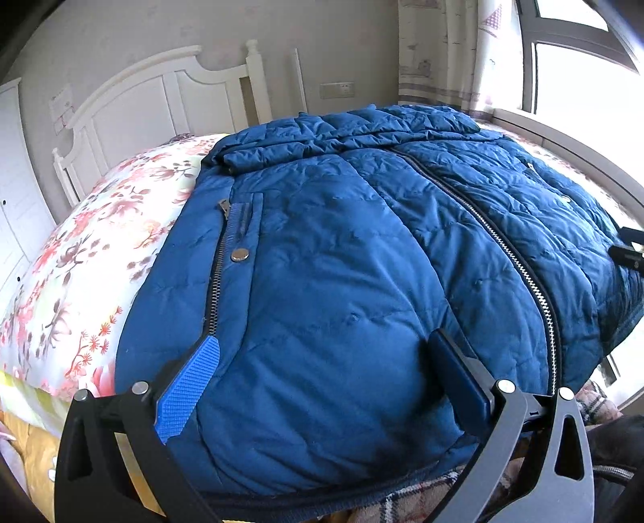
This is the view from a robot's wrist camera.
camera-to-surface at (340, 436) distance ... 0.080 m.
viewer distance to the white headboard at pixel (160, 105) ... 0.871 m.
sensor-to-surface at (323, 92) distance ... 1.038 m.
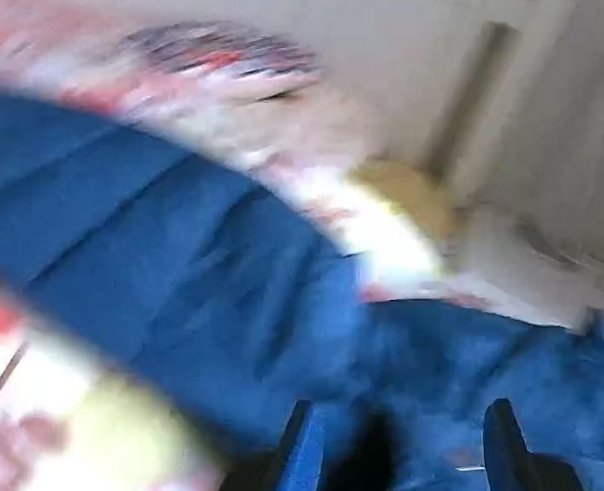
camera-to-surface at (415, 434) distance ... 0.226 m.
viewer distance to the jacket at pixel (198, 268) ... 0.250 m.
sensor-to-surface at (38, 183) distance ... 0.239 m.
